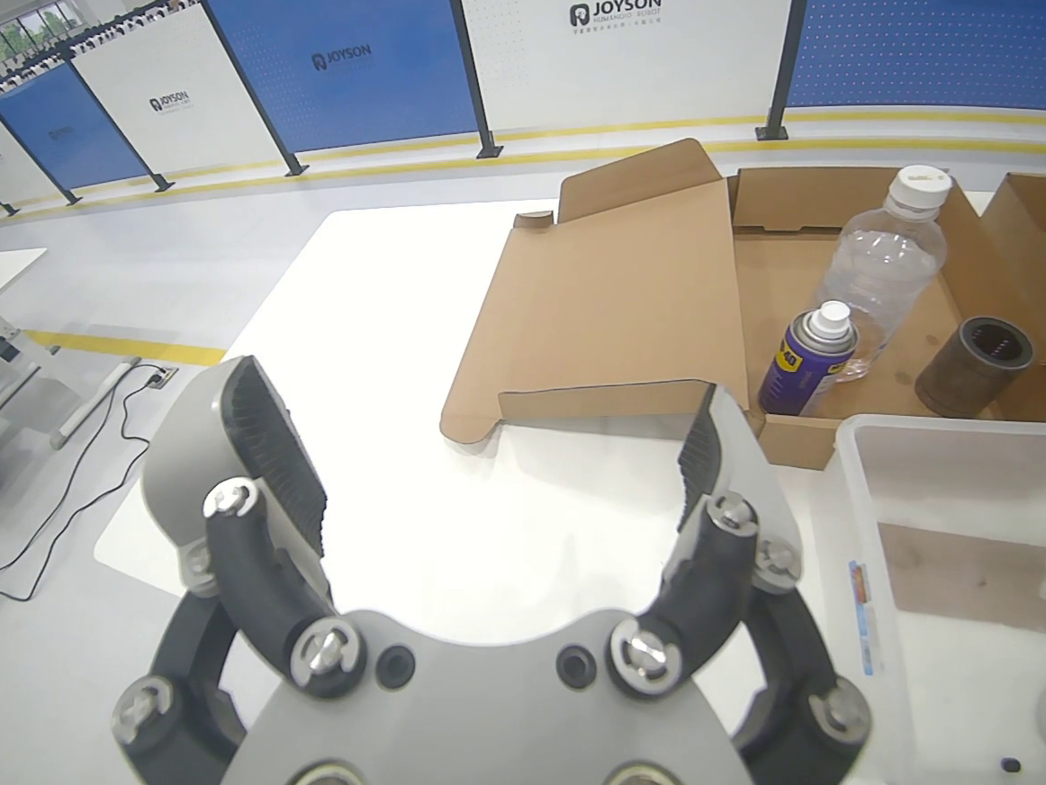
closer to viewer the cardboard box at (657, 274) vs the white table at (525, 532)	the white table
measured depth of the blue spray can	11.3 in
